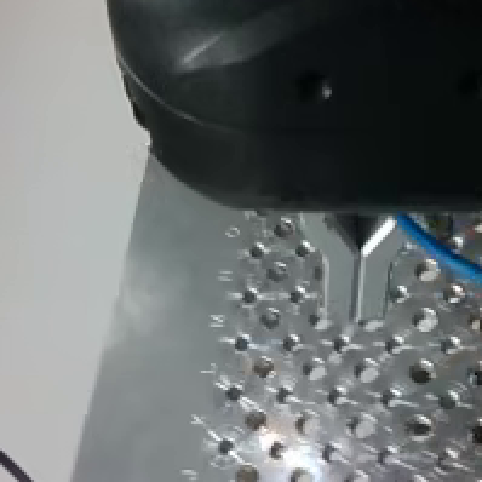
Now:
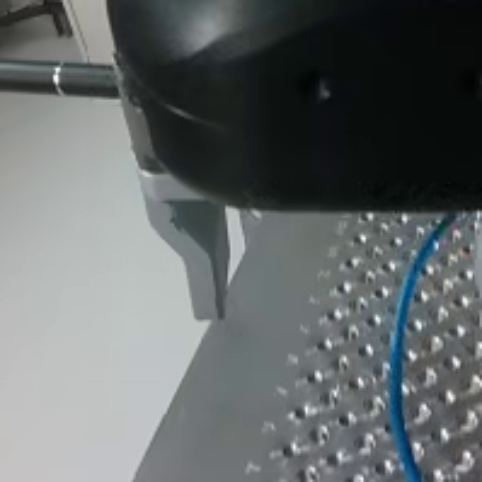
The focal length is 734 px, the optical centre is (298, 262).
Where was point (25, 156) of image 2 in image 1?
out of view
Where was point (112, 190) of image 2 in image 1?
out of view
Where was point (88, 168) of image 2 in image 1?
out of view
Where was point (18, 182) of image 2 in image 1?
out of view
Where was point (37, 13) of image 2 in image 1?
out of view
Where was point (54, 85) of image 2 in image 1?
out of view
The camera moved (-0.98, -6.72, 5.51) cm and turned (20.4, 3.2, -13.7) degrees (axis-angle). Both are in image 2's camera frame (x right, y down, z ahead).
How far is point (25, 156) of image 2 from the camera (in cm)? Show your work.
In image 1: out of view, so can't triangulate
Depth by eye ~ 179.3 cm
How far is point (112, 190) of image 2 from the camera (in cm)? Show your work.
In image 1: out of view, so can't triangulate
Depth by eye ~ 165.6 cm
